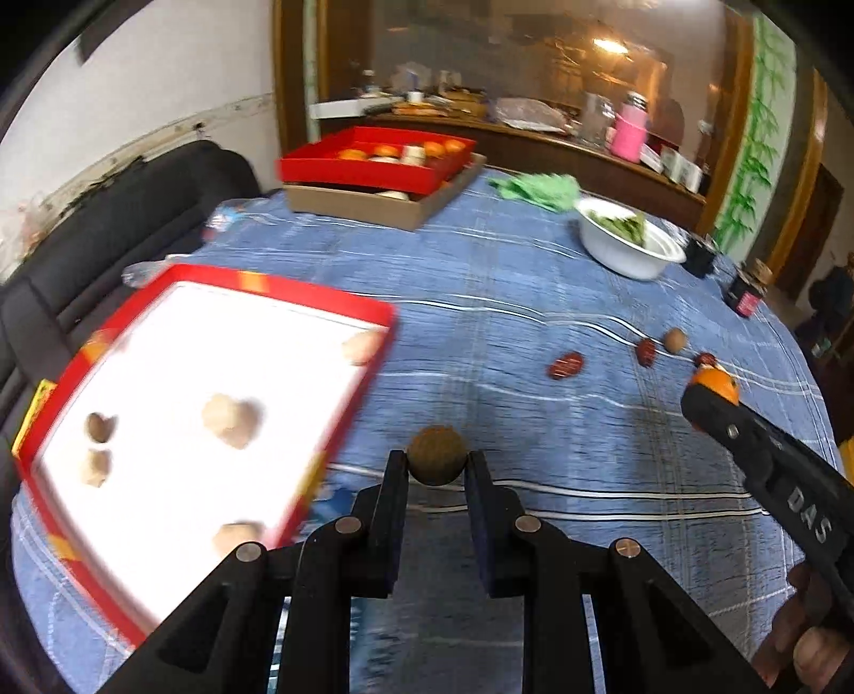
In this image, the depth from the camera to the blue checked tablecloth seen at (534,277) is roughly 30 centimetres.
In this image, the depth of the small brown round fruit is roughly 11 centimetres.
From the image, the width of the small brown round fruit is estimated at 2 centimetres.
